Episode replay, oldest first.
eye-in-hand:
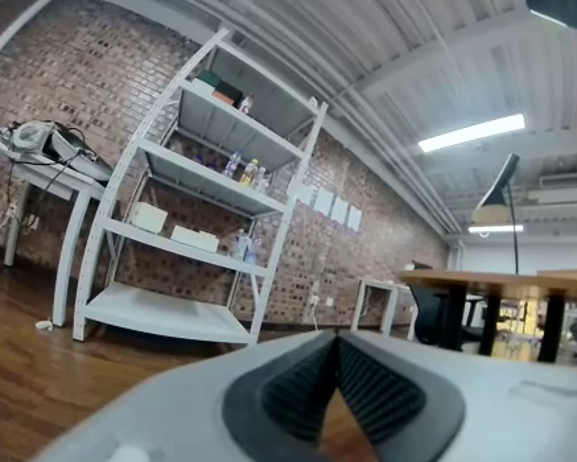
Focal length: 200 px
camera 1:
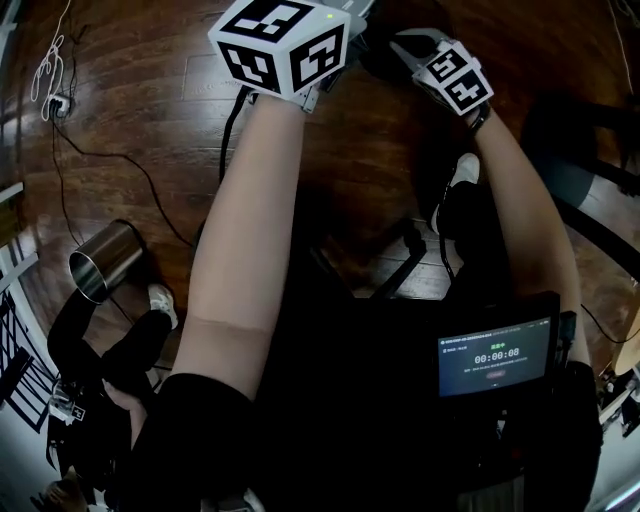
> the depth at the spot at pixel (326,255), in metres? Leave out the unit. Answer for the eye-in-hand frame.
2.09
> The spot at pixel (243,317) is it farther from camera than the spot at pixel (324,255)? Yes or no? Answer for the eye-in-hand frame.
No
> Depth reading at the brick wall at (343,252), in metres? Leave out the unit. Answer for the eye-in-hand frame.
2.21
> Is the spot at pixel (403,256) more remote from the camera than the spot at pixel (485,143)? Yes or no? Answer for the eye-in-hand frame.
Yes
